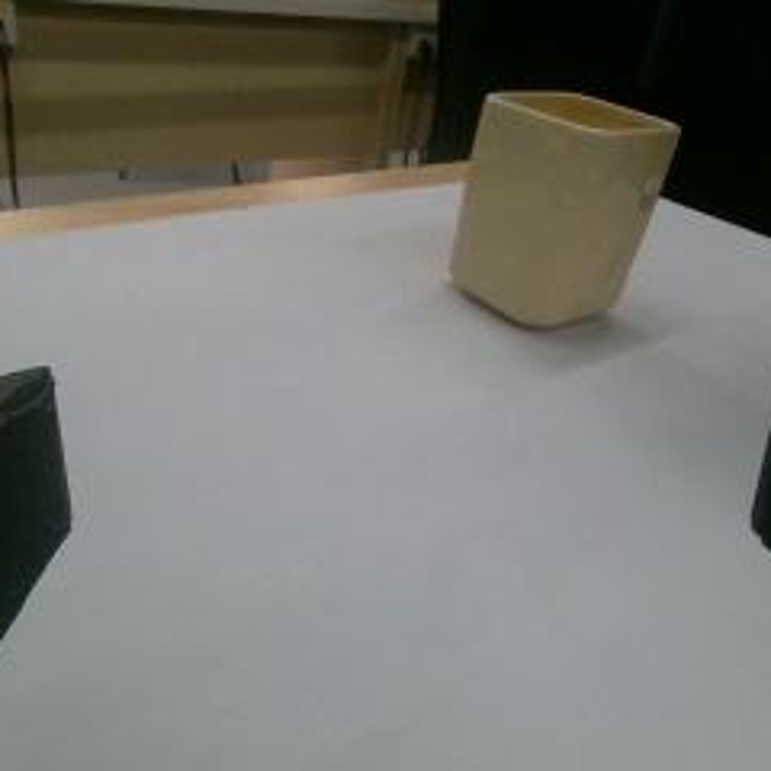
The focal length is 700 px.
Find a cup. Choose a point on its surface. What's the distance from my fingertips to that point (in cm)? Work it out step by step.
Where the fingertips would meet: pixel (399, 398), depth ≈ 11.2 cm
Cup: pixel (570, 152), depth ≈ 33.4 cm
Ahead = object depth - fingertip depth = 33.4 - 11.2 = 22.2 cm
Right of the fingertips ≈ 10.2 cm
Down from the fingertips ≈ -11.4 cm
Total distance = √(ahead² + right² + down²) = √(22.2² + 10.2² + (-11.4)²) = 27.0 cm
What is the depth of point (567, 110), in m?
0.405
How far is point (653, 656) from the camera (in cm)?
21.6
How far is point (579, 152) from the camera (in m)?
0.331
